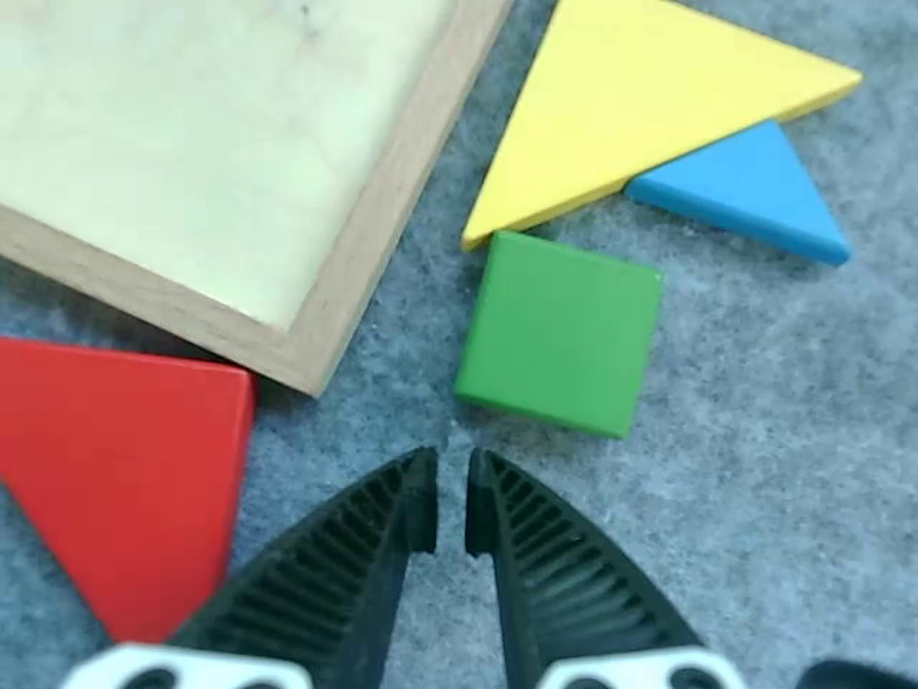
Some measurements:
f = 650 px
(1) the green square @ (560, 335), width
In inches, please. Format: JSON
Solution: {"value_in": 1.4}
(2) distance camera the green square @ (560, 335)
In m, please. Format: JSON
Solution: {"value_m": 0.125}
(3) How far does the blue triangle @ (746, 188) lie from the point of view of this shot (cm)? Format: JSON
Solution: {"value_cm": 13.3}
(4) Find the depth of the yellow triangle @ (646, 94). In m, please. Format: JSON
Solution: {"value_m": 0.135}
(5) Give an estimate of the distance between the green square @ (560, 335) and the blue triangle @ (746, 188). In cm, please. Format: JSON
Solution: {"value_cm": 5.0}
